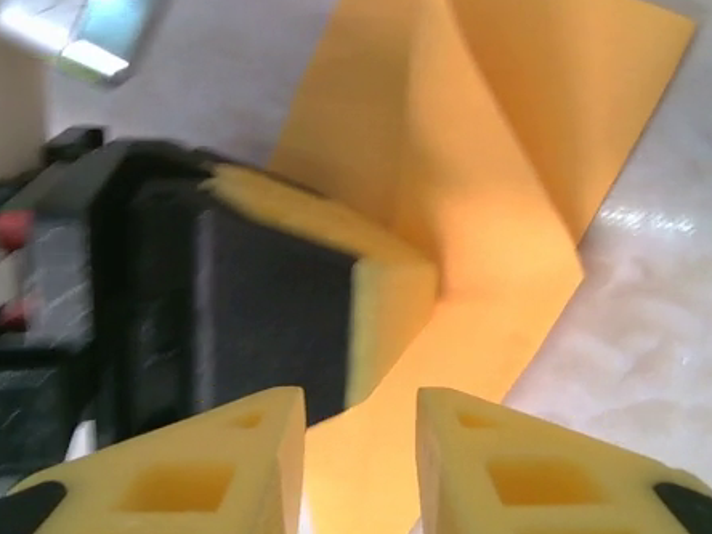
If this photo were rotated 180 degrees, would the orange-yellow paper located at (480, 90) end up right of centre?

no

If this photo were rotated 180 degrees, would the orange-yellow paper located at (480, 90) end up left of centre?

yes

